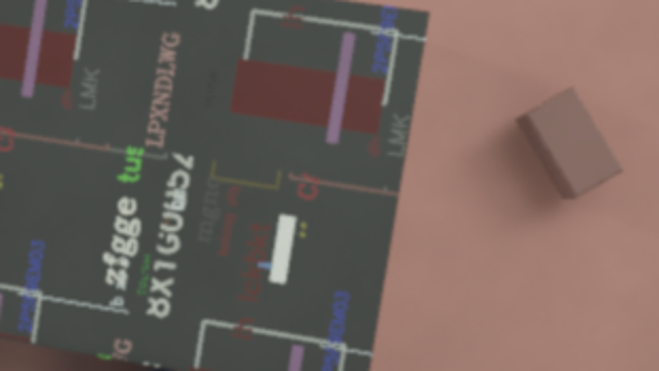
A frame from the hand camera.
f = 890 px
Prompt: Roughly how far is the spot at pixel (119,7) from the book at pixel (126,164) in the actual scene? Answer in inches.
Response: 2.1

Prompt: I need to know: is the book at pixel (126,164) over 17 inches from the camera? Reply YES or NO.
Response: NO

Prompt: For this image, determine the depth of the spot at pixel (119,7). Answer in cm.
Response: 30.2

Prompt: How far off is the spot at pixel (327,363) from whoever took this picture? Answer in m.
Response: 0.300

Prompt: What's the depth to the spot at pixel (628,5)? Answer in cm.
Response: 34.1

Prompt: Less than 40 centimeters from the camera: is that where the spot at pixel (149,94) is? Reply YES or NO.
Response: YES

